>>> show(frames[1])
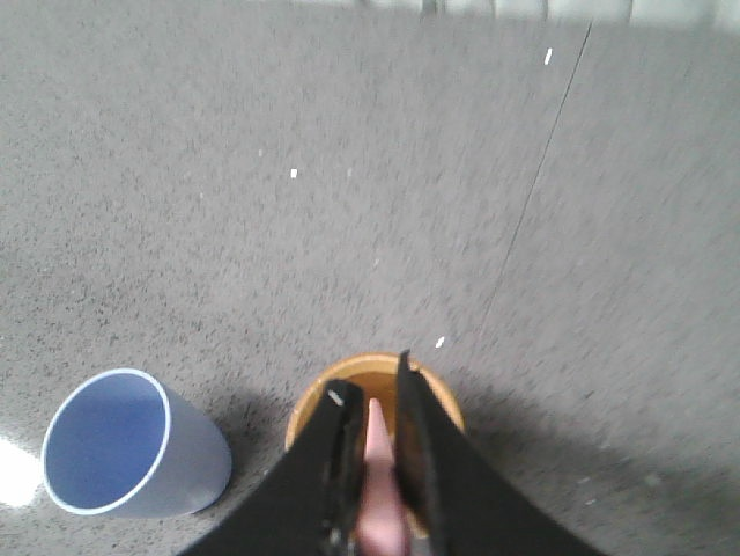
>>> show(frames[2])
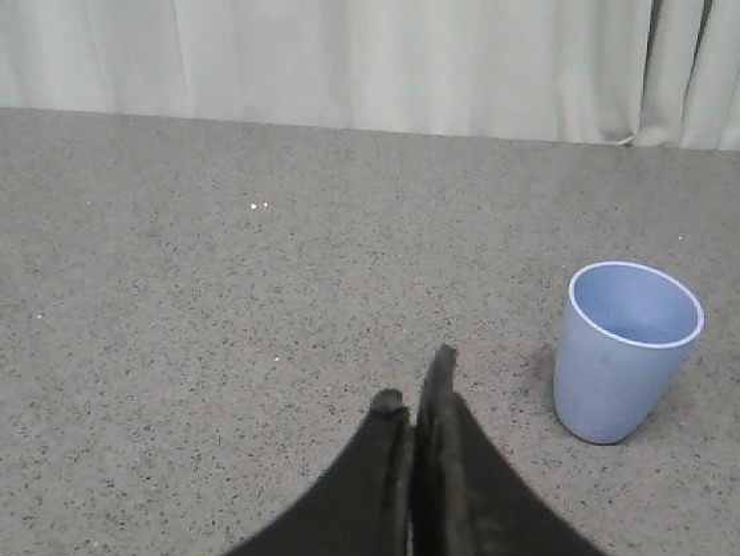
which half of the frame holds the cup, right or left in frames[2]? Right
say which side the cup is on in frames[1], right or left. Left
